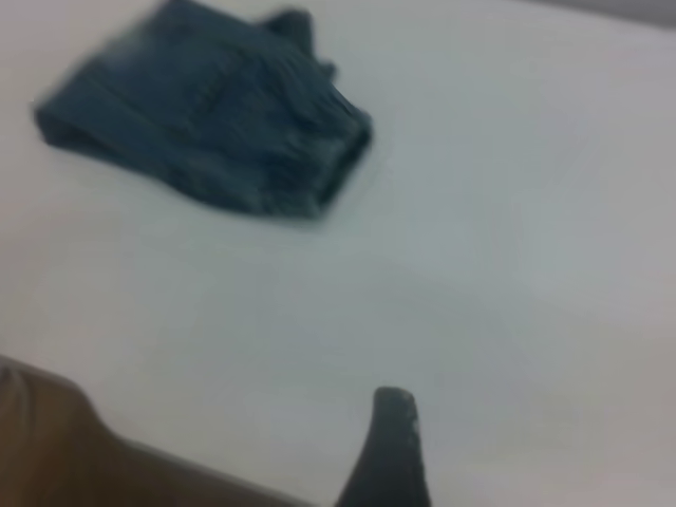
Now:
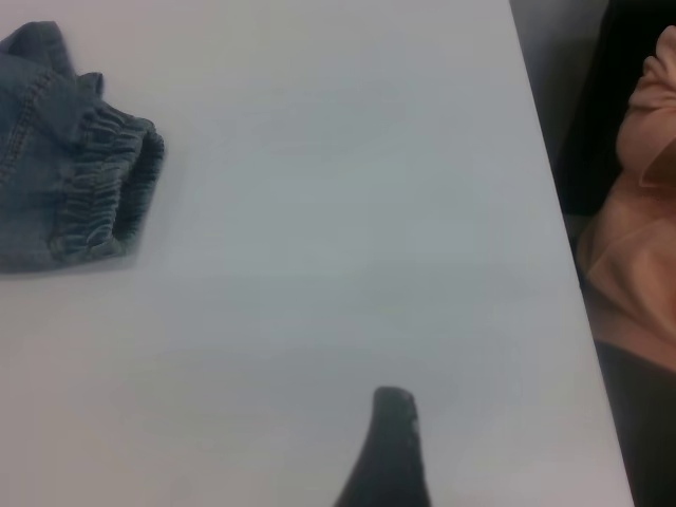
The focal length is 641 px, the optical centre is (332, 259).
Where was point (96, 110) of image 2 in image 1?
[329, 94]
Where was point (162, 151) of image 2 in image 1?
[372, 141]
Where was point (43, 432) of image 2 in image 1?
[216, 343]
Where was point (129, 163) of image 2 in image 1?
[343, 143]
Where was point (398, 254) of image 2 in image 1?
[560, 293]
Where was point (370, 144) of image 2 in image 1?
[560, 186]
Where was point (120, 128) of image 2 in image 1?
[345, 114]
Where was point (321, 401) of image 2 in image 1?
[451, 399]
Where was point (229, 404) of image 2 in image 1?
[370, 373]
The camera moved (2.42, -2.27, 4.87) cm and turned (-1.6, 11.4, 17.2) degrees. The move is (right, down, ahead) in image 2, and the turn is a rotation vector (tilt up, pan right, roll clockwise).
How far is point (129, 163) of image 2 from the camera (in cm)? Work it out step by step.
Same point in image 1: (343, 143)
Lens distortion: small
Without the rotation = (343, 143) rotated by (1.6, -11.4, -17.2) degrees = (177, 143)
Shift in x = 177 - 129 = 48 px
Pixels from centre = 177 - 332 = -155 px
Depth = (focal length · move right - pixels from centre · move ahead) / shift = (641 · 2.42 - (-155) · 4.87) / 48 = (1551.22 - (-754.85)) / 48 = 2306.07 / 48 = 48.0 cm
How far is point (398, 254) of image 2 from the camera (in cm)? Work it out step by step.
Same point in image 1: (560, 293)
Lens distortion: small
Without the rotation = (560, 293) rotated by (1.6, -11.4, -17.2) degrees = (423, 227)
Shift in y = 227 - 254 = -27 px
Pixels from centre = 227 - 259 = -32 px
Depth = (focal length · move down - pixels from centre · move ahead) / shift = (641 · (-2.27) - (-32) · 4.87) / (-27) = (-1455.07 - (-155.84)) / (-27) = -1299.23 / (-27) = 48.1 cm
